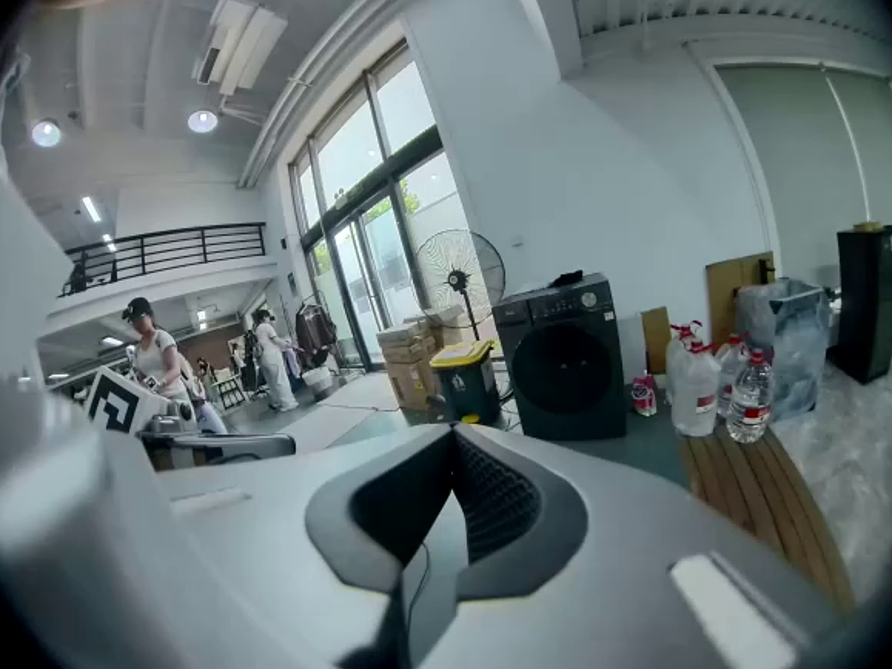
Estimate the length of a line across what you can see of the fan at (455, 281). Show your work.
Physical span ≈ 87.8 cm
Endpoints: (436, 320), (478, 235)
Span in pixels = √((478 − 436)² + (320 − 235)²) = 95 px
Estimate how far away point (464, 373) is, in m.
1.564
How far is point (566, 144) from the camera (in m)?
1.458
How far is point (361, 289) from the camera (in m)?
3.524
